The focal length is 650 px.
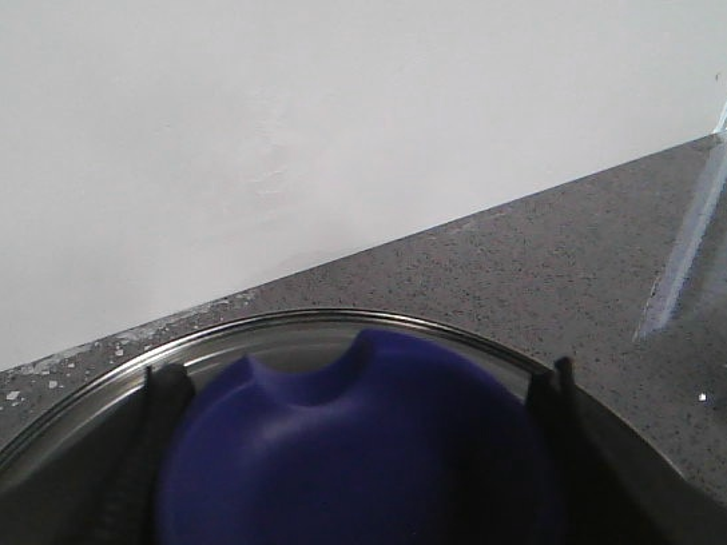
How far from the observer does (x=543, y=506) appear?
89 millimetres

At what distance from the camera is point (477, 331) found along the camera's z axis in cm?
41.7

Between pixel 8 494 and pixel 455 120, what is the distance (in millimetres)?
417

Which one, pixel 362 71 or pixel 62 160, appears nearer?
pixel 62 160

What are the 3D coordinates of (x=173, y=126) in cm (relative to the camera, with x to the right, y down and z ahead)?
(-10.1, -7.8, 34.5)

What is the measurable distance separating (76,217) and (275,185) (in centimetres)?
11.6

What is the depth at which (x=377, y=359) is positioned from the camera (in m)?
0.102

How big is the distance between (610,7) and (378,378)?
46.3cm

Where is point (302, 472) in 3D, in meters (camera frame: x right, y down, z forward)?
(-0.009, 0.028, 0.096)

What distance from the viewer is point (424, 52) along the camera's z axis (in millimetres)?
408

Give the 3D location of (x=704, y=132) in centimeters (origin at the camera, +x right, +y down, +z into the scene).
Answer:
(33.7, -13.8, 64.5)

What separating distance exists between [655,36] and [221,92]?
36.7 centimetres

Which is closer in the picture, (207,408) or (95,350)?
(207,408)

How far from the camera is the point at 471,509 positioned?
0.096m

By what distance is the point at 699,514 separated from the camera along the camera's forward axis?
6.9 centimetres

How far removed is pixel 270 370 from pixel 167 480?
0.071 feet

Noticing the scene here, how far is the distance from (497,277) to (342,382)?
1.217 ft

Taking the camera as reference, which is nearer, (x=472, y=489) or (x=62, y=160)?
(x=472, y=489)

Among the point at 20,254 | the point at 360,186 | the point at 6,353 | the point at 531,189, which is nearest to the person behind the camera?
the point at 20,254

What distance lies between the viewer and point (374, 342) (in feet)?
0.343

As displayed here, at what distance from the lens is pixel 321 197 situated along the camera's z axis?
432 mm

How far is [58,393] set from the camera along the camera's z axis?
0.365 meters

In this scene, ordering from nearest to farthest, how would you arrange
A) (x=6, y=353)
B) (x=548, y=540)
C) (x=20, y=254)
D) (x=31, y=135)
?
(x=548, y=540)
(x=31, y=135)
(x=20, y=254)
(x=6, y=353)
